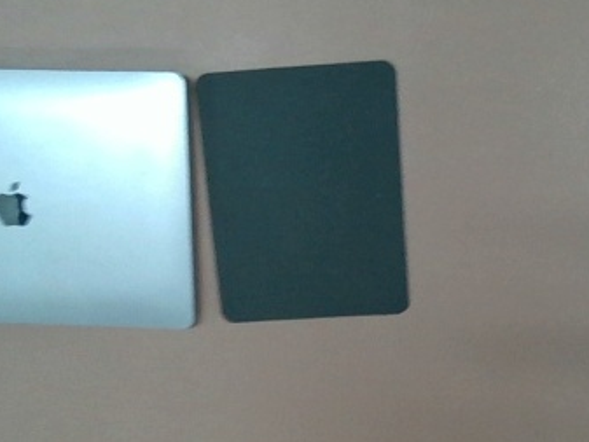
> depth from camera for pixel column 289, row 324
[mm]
Approximately 591 mm.
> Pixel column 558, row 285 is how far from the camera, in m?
About 0.551 m.
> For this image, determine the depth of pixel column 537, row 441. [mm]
Roughly 568 mm from the viewpoint.
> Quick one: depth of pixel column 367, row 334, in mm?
Somewhere near 581 mm.
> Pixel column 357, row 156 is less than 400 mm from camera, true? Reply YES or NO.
NO
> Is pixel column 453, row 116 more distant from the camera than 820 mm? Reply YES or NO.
NO
